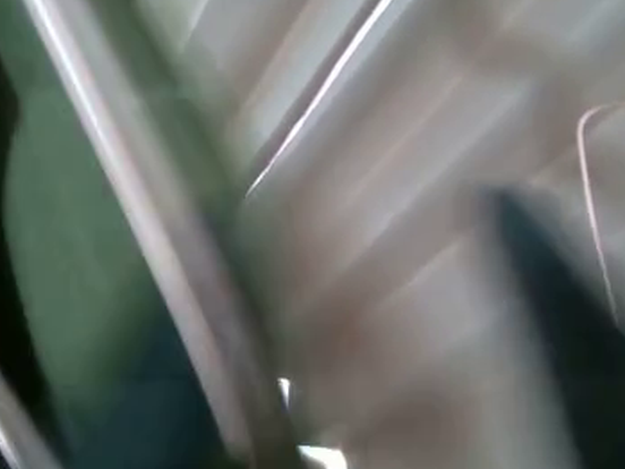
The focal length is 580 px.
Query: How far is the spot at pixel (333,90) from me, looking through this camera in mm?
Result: 746 millimetres
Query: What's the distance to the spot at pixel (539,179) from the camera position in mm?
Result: 628 millimetres
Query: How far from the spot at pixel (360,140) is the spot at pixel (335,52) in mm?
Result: 115 millimetres
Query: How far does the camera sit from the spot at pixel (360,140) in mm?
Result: 752 millimetres
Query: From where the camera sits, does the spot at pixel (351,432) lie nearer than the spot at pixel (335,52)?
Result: No
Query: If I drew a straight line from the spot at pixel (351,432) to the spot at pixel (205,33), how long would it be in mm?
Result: 734 millimetres
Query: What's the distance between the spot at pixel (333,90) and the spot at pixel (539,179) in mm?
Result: 280 millimetres
